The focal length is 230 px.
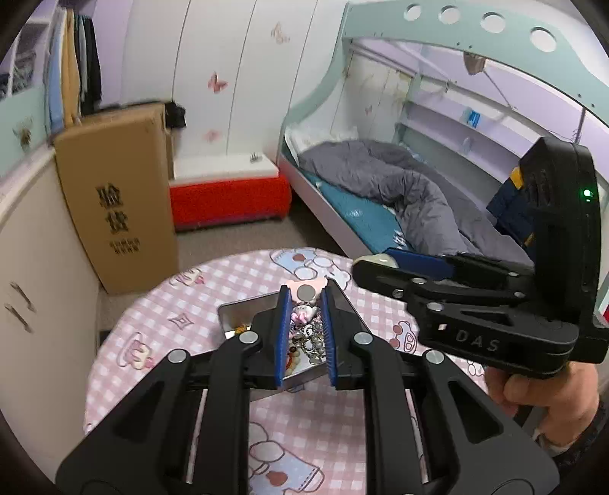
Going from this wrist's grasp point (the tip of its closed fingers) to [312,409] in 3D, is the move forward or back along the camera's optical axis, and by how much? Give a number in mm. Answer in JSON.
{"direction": "forward", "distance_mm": 79}

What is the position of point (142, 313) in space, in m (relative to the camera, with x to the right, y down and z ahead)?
(-0.219, 0.104, 0.245)

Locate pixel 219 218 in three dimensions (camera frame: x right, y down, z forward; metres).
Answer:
(-0.525, -0.102, 1.354)

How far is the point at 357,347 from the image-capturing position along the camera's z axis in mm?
71

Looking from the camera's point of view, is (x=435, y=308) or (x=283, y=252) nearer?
(x=435, y=308)

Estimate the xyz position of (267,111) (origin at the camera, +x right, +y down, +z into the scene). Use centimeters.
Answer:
(-25.9, -82.2, 139.7)

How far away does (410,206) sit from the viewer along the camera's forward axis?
3.541 feet

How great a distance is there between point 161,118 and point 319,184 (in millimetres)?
872

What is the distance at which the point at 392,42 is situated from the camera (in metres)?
0.962

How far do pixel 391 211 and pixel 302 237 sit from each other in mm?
612

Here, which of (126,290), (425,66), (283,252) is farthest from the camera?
(425,66)

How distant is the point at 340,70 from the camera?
1.369 metres

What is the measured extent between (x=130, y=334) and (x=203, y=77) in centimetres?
140.2

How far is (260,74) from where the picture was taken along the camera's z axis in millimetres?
1200

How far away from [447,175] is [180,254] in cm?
201.3

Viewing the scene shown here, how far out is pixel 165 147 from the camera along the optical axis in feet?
2.889

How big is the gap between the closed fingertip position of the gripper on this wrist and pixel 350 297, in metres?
0.235

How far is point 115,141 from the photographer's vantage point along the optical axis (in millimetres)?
531

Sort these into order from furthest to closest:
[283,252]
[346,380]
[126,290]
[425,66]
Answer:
[425,66], [126,290], [283,252], [346,380]

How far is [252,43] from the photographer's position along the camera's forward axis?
103.7 cm

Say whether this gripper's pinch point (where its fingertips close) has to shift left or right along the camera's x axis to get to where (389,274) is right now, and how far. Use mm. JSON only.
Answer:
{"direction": "right", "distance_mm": 50}

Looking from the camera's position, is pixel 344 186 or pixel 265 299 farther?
pixel 344 186

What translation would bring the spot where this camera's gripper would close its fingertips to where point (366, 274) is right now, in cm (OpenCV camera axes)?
(3.8, -1.0, 1.3)

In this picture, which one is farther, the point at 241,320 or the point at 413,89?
the point at 413,89

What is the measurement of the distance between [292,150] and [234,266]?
126.1 centimetres

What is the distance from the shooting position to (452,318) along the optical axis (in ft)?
0.246

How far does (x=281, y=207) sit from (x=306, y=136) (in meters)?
0.528
